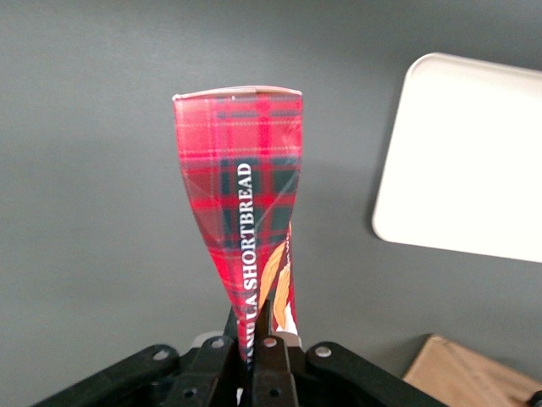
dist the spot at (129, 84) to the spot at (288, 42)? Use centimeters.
21.6 cm
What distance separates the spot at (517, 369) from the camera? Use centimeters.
56.9 cm
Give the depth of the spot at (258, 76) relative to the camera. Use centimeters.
43.8 cm
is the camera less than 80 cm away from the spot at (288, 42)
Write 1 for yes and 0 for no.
1
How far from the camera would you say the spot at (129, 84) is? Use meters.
0.433 m
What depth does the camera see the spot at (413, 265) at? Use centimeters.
51.4 cm
